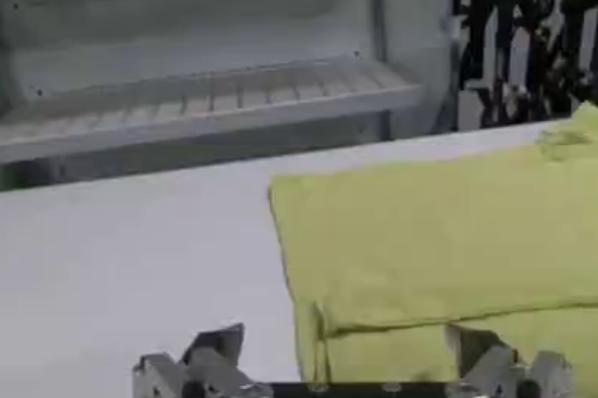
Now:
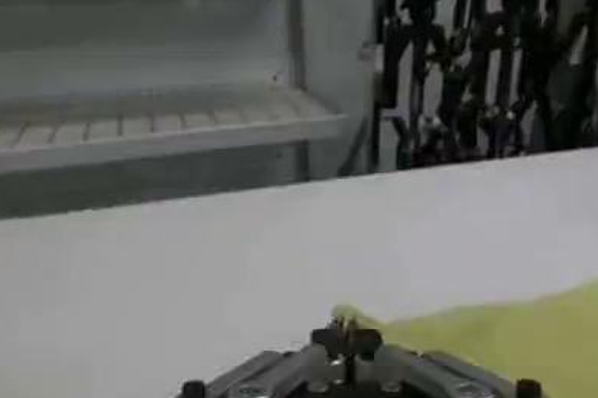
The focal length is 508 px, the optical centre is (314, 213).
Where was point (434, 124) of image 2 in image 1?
[520, 92]
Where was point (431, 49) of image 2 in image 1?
[517, 13]
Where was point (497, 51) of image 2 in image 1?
[593, 10]
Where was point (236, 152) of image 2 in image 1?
[321, 127]
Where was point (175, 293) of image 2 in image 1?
[247, 236]
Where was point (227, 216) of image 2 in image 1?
[298, 175]
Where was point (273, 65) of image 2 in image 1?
[355, 39]
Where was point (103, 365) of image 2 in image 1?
[185, 288]
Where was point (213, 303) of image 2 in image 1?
[279, 244]
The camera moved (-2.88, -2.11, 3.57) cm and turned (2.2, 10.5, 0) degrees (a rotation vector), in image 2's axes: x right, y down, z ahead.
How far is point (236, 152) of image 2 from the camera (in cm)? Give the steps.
Same point in image 1: (321, 127)
Lens distortion: small
Without the rotation = (321, 127) rotated by (-2.2, -10.5, 0) degrees = (227, 146)
Parallax in x = 227 − 236 = -9 px, too small to triangulate
Estimated depth ≈ 127.3 cm
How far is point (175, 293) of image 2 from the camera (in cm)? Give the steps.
Same point in image 1: (247, 236)
Lens distortion: small
Without the rotation = (247, 236) rotated by (-2.2, -10.5, 0) degrees = (148, 257)
Parallax in y = 257 − 293 = -36 px
Pixels from centre = 257 − 213 = 44 px
Depth = (focal length × move down − pixels from centre × move ahead) / parallax = (508 × (-2.11) − 44 × 3.57) / (-36) = (-1071.88 − 157.08) / (-36) = -1228.96 / (-36) = 34.1 cm
